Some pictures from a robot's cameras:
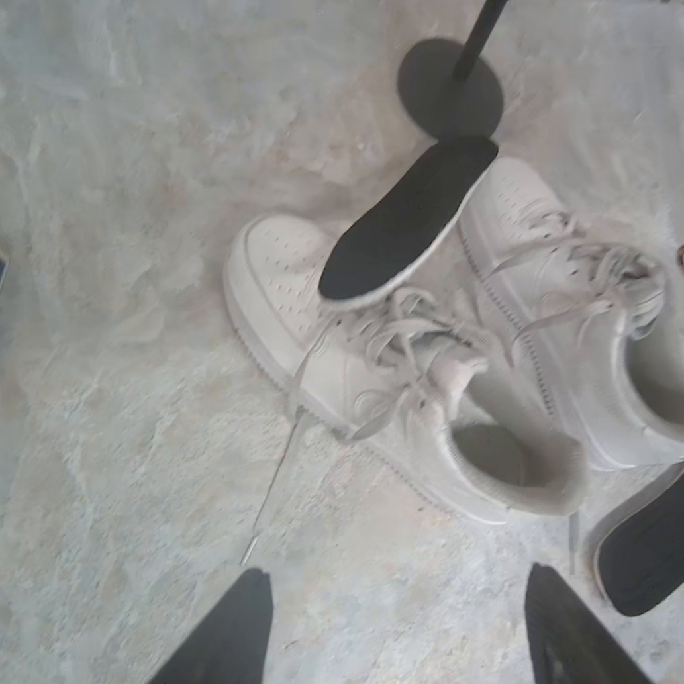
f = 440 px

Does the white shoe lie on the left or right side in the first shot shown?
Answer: Right.
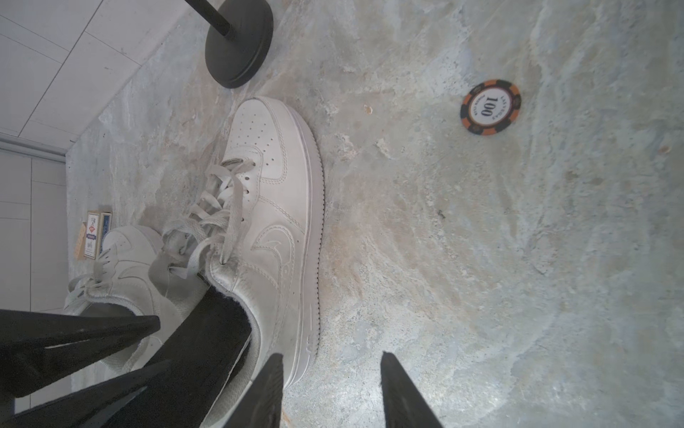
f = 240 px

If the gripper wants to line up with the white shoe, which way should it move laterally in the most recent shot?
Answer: Left.
